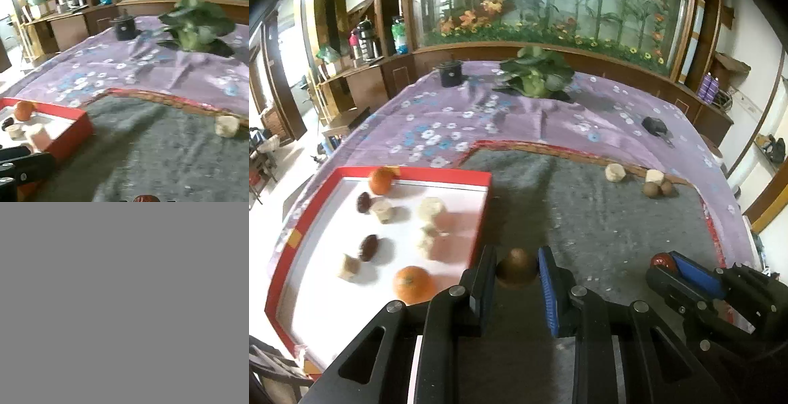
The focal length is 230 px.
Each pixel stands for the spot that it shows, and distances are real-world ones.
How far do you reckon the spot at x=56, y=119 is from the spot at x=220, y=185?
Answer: ~24.5 cm
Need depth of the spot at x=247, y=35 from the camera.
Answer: That's 51.9 cm.
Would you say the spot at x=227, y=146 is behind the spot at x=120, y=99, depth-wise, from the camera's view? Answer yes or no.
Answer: No.
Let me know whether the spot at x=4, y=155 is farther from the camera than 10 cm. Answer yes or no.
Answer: Yes.
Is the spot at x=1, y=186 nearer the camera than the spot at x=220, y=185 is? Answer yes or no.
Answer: Yes.
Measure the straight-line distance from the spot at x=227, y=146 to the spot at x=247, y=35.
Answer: Around 43.0 cm, point to point.
